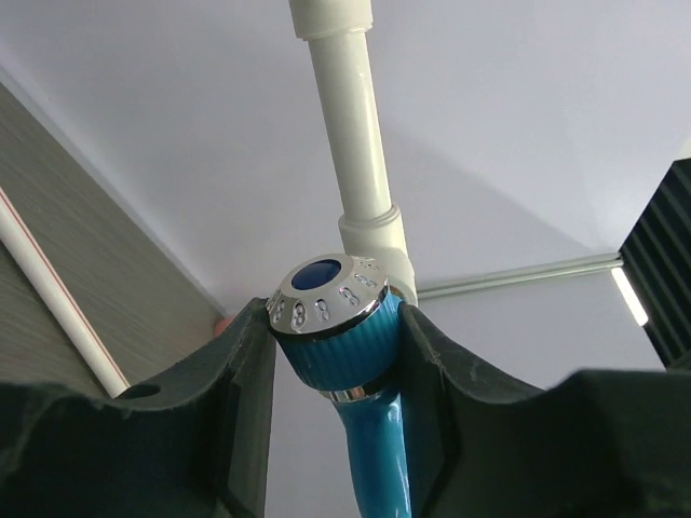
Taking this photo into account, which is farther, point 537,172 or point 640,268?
point 640,268

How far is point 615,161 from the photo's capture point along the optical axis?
739 mm

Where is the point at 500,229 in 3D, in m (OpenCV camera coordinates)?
(0.316, -0.066, 0.868)

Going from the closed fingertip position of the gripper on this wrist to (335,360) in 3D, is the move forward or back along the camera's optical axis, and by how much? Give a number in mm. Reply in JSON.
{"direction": "back", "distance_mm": 28}

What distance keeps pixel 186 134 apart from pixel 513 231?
2.136 feet

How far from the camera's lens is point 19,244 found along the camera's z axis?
0.43 meters

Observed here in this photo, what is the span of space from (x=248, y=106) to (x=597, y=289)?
2.814ft

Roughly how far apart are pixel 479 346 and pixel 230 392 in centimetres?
93.3

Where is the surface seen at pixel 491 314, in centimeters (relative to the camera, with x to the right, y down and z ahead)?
(33.5, 12.3, 97.8)

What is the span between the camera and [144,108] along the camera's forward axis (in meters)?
0.56

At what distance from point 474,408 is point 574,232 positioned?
3.199 feet

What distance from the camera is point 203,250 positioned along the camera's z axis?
0.82m

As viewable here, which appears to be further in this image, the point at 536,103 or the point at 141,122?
the point at 536,103

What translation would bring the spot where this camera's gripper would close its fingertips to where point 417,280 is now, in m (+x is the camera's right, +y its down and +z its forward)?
(0.169, 0.025, 0.844)

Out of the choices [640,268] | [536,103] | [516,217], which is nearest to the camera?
[536,103]

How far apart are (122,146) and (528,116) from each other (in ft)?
1.96

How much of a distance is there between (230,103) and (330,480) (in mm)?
727

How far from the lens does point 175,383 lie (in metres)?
0.08

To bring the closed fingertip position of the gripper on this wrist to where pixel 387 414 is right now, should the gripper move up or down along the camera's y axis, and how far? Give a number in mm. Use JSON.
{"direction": "down", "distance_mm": 31}

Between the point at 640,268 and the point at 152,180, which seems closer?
the point at 152,180

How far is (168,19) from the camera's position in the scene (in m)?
0.47

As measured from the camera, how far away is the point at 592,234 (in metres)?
0.92

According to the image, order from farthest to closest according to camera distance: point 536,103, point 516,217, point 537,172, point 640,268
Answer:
point 640,268 → point 516,217 → point 537,172 → point 536,103

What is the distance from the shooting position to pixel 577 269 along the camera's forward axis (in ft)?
3.23

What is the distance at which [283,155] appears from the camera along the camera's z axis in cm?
65.0

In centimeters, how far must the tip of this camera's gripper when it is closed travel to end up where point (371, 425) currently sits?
3.9

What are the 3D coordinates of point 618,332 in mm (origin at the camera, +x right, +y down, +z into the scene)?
(587, 155, 908)
